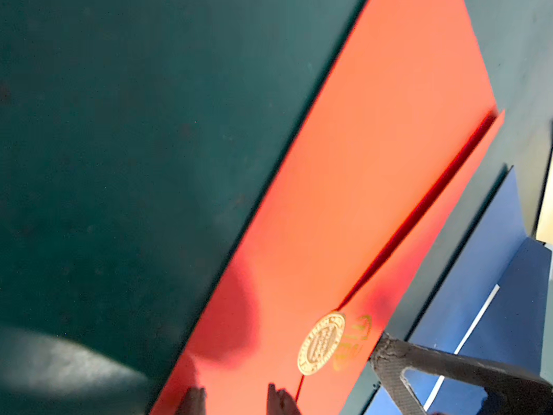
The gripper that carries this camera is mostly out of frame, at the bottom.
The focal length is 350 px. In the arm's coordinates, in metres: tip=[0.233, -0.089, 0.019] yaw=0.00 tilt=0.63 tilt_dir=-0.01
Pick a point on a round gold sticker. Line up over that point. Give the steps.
Round gold sticker: pixel (320, 343)
Where the gripper would land: (222, 383)
Error right in the image: about 0.042 m
Error up in the image: about -0.010 m, after correcting for the viewing angle (in raw pixels, the point is above the landing spot)
Image right, in the arm's axes = (cos(yaw), sin(yaw)) = (cos(0.00), sin(0.00)) = (1.000, 0.000)
Image up, in the arm's axes = (-sin(yaw), cos(yaw)) = (0.000, 1.000)
Move = error right * image right + error up * image up = 0.042 * (1.000, 0.000) + (-0.010) * (0.000, 1.000) = (0.042, -0.010) m
New position = tip + move = (0.233, -0.089) + (0.042, -0.010) = (0.275, -0.099) m
Distance to move = sqrt(0.042^2 + (-0.010)^2) = 0.043 m
Lined up to begin with (within 0.02 m)? 0.043 >= 0.02, so no
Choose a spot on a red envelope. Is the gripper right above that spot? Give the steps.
Red envelope: pixel (400, 127)
Where the gripper would land: (222, 383)
Error right in the image: about 0.070 m
Error up in the image: about 0.059 m
Image right, in the arm's axes = (cos(yaw), sin(yaw)) = (cos(0.00), sin(0.00)) = (1.000, 0.000)
Image up, in the arm's axes = (-sin(yaw), cos(yaw)) = (0.000, 1.000)
Move = error right * image right + error up * image up = 0.070 * (1.000, 0.000) + 0.059 * (0.000, 1.000) = (0.070, 0.059) m
New position = tip + move = (0.233, -0.089) + (0.070, 0.059) = (0.303, -0.030) m
Distance to move = sqrt(0.070^2 + 0.059^2) = 0.092 m
Lined up (within 0.02 m)? 0.092 >= 0.02, so no
